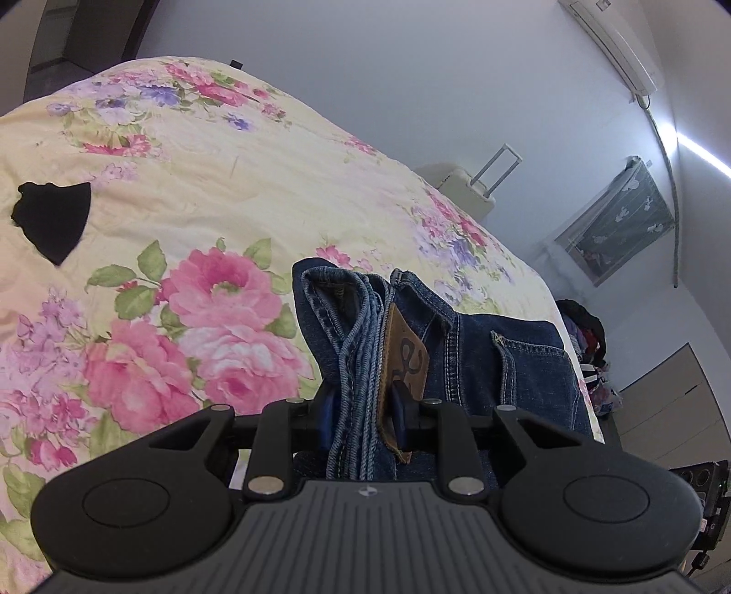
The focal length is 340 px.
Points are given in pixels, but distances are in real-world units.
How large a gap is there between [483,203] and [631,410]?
2524 millimetres

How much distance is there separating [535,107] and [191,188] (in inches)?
84.17

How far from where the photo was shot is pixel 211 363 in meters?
0.316

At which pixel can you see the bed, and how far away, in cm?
(192, 192), 43.0 cm

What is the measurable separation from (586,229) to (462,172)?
124.4 cm

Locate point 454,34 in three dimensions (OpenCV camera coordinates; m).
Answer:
(0.513, -1.550, 1.451)

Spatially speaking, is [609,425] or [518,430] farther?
[609,425]

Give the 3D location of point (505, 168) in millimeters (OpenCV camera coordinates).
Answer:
(883, -857, 1904)

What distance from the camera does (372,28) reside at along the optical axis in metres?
1.459

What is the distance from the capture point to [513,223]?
231.5cm

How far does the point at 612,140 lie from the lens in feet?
5.784

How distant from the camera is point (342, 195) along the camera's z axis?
68.4cm

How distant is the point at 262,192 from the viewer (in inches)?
20.89

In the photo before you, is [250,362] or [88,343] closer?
[88,343]

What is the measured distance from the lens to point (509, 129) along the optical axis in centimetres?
182.5

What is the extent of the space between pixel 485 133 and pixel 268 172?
5.896ft

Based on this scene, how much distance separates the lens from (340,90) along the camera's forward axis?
1.730 meters

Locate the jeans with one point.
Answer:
[461,347]

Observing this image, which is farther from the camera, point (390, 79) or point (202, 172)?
point (390, 79)
